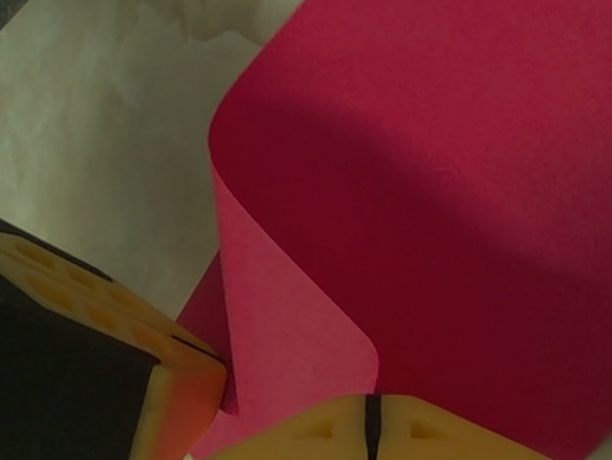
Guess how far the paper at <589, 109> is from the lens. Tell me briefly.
0.110 m from the camera.
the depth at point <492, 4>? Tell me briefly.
Approximately 0.123 m.
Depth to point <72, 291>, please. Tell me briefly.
0.142 m from the camera.
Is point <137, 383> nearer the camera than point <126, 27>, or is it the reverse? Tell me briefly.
Point <137, 383>, it seems.
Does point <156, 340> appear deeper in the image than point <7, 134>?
No.
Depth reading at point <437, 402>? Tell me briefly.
0.127 m.
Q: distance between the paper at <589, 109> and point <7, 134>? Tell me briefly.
About 0.220 m apart.
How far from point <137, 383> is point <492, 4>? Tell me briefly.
Approximately 0.100 m.
